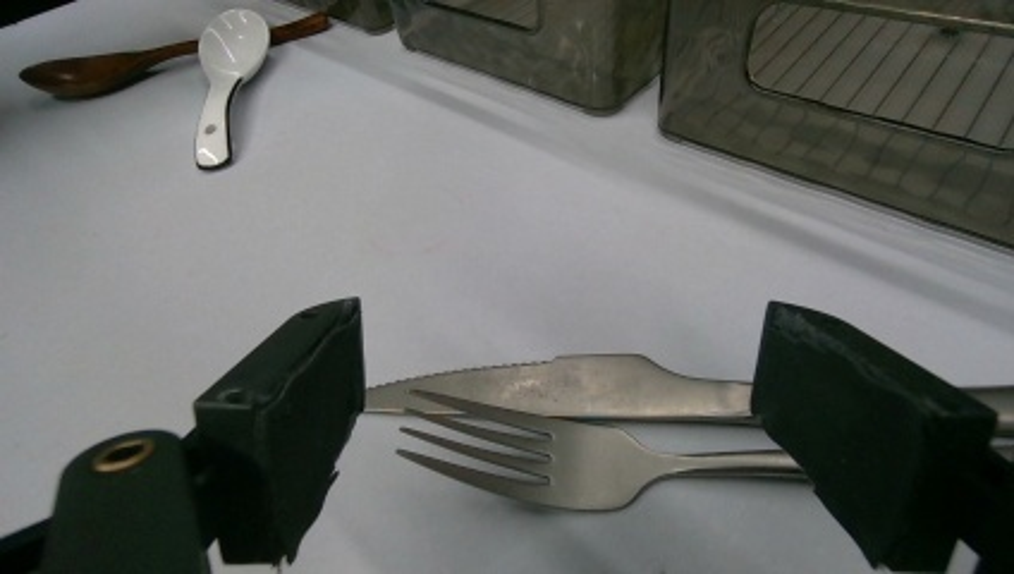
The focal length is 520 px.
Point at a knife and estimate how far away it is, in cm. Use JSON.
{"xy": [603, 388], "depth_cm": 14.7}
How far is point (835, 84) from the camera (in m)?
0.222
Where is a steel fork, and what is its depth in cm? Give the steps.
Pixel: (589, 467)
Edge pixels: (594, 509), (607, 426)
Span in pixels = √((607 − 594)² + (509 − 426)²) = 84 px
Actual span ≈ 2.1 cm
Depth = focal length × actual span ÷ span in pixels = 520 × 2.1 ÷ 84 = 13.0 cm
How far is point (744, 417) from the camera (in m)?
0.135
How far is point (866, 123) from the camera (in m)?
0.161
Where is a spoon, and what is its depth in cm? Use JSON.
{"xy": [89, 77], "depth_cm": 31.0}
